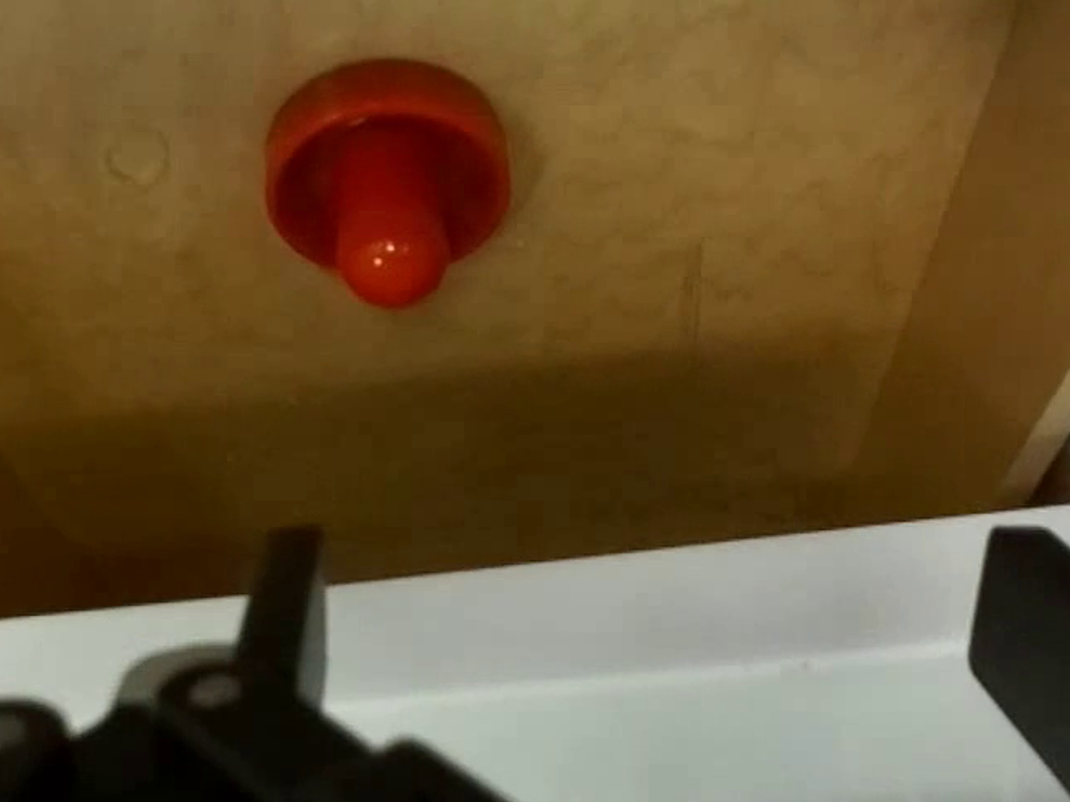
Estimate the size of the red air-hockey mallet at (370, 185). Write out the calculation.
Physical span ≈ 7.5 cm
Opposite edges: (301, 255), (472, 84)
Span in pixels = sqrt((472 - 301)^2 + (255 - 84)^2) = 242 px
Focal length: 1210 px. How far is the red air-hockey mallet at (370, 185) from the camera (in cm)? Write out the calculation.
Distance from the camera = focal length * physical span / span in pixels = 1210 * 7.5 / 242 = 37.5 cm
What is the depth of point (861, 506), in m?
0.547
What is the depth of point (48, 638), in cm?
34.4
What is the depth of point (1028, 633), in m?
0.147
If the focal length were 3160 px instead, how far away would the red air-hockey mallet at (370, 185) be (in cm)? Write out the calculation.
Distance from the camera = focal length * physical span / span in pixels = 3160 * 7.5 / 242 = 97.9 cm
